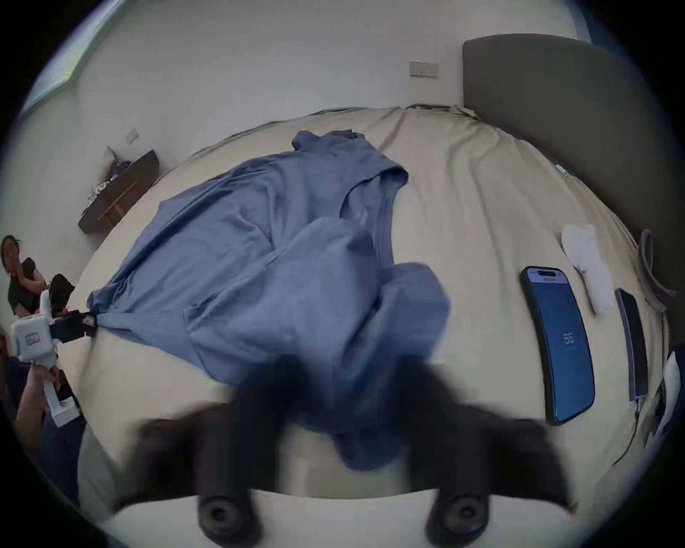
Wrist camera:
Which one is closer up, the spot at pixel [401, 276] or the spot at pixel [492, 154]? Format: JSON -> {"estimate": "spot at pixel [401, 276]"}
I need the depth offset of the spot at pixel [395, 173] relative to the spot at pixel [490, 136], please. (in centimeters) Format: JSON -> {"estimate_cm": -17.3}
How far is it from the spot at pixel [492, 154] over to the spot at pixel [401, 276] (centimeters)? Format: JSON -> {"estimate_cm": 45.4}
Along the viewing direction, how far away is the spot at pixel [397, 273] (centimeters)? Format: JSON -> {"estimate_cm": 17.0}
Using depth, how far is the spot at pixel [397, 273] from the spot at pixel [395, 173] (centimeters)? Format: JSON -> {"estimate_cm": 18.2}
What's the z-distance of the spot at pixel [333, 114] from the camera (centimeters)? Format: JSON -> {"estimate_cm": 83.0}
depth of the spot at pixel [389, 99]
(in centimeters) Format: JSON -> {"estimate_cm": 87.8}
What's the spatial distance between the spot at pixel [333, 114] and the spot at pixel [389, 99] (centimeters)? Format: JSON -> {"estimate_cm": 38.7}
